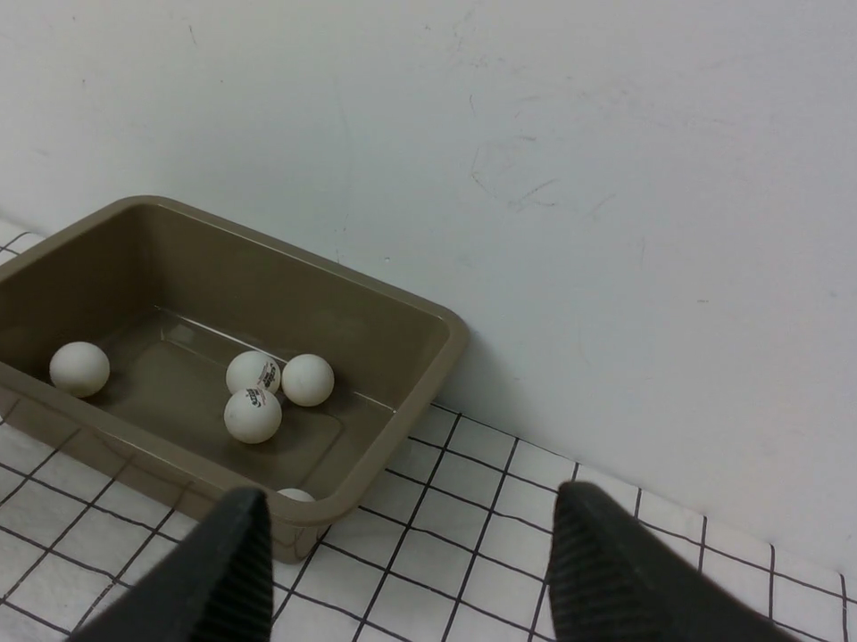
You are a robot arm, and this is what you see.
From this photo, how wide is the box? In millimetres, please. 210
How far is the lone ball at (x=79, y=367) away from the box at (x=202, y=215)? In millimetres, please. 149
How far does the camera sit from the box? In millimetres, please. 629
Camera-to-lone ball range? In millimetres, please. 570
